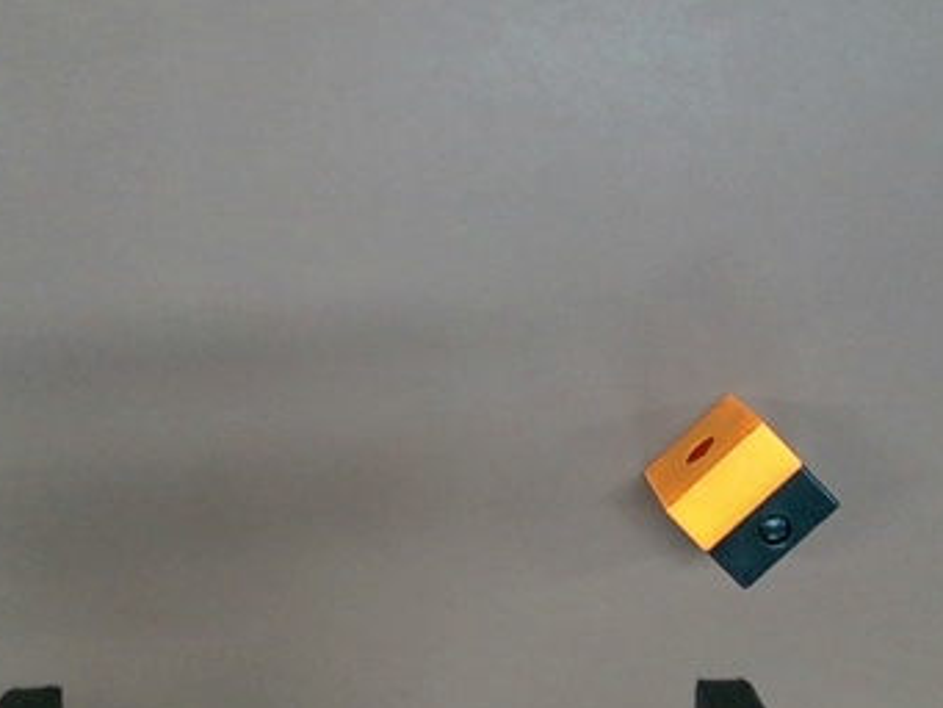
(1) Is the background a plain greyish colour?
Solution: Yes, the background is a plain greyish colour.
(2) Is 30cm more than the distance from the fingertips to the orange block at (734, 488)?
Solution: no
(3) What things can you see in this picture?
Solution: An orange-and-black block, a plain grey surface and two dark gripper tips
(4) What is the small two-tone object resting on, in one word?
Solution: Surface
